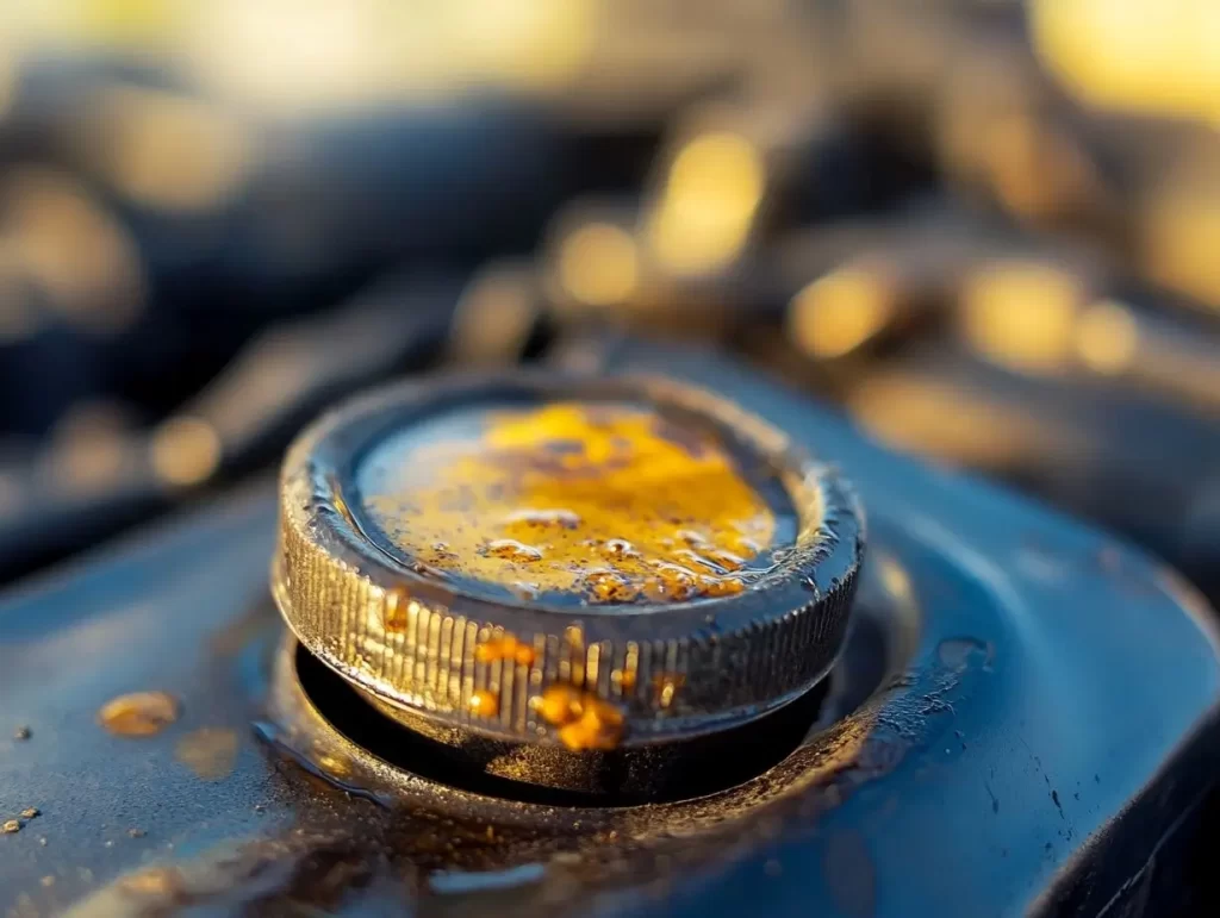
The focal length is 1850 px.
depth from camera for the oil droplet at pixel (580, 717)
Use a full sentence.
The depth at the oil droplet at pixel (580, 717) is 5.9 in.
Estimate the distance from the camera to the metal oil cap at pixel (565, 559). Use a full sentence.
Along the camera's viewing axis, the metal oil cap at pixel (565, 559) is 6.3 in out.
I need to know if the point at (580, 647) is closer than 10 in to the camera. Write 1 for yes and 0 for no.
1
